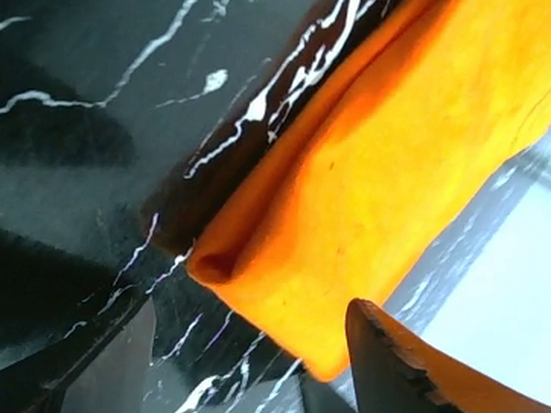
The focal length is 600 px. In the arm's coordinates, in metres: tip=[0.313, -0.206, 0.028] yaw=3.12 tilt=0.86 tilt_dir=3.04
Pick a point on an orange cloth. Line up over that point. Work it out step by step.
Orange cloth: at (465, 75)
Where the gripper would land: (208, 289)
Offset right in the picture ≈ 0.126 m
Offset up in the picture ≈ -0.001 m
Picture right, in the arm's axes = (cos(yaw), sin(yaw)) = (cos(3.12), sin(3.12)) = (-1.000, 0.022)
Picture up, in the arm's axes = (-sin(yaw), cos(yaw)) = (-0.022, -1.000)
Move = offset right × picture right + offset up × picture up = 0.126 × (-1.000, 0.022) + (-0.001) × (-0.022, -1.000) = (-0.126, 0.004) m
Goal = tip + move = (0.313, -0.206) + (-0.126, 0.004) = (0.187, -0.202) m
Distance to move = √((-0.126)² + 0.004²) = 0.126 m
Lined up before moving (within 0.02 m)? 0.126 ≥ 0.02, so no
